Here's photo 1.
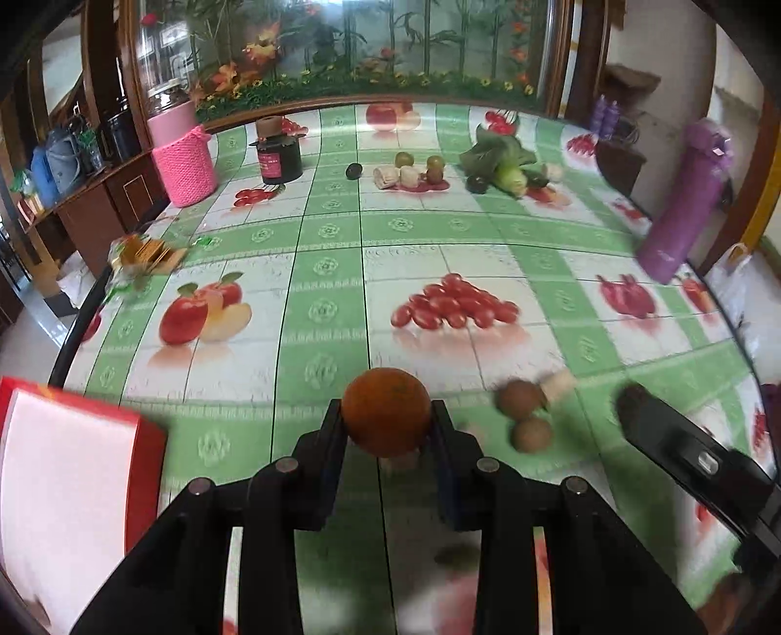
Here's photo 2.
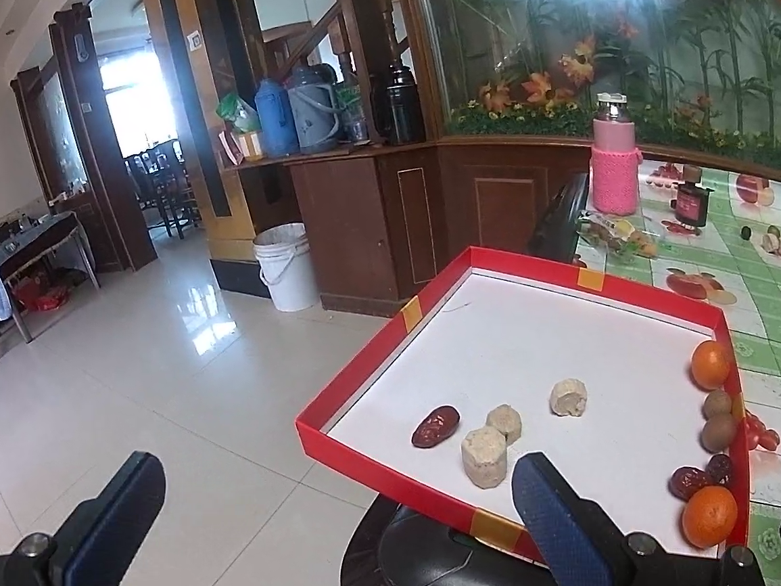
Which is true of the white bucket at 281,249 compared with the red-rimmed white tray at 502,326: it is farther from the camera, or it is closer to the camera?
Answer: farther
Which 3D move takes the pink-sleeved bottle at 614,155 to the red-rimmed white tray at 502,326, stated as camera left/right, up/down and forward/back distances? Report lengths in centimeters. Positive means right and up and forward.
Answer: [-26, -25, -15]
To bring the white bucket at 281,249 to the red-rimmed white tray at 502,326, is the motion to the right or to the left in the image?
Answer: right
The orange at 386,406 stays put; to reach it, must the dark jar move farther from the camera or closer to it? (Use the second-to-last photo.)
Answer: closer
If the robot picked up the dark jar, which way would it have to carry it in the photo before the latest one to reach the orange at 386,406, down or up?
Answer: down
